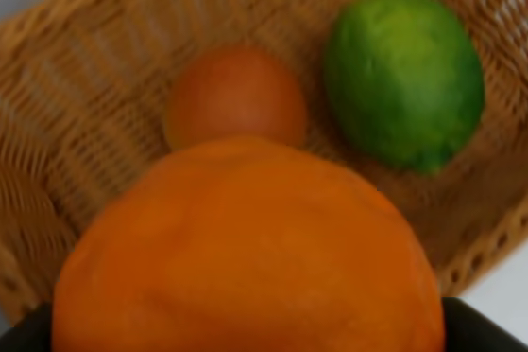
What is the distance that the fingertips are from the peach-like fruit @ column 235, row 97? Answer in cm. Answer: 12.7
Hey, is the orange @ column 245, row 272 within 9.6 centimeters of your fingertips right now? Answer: yep
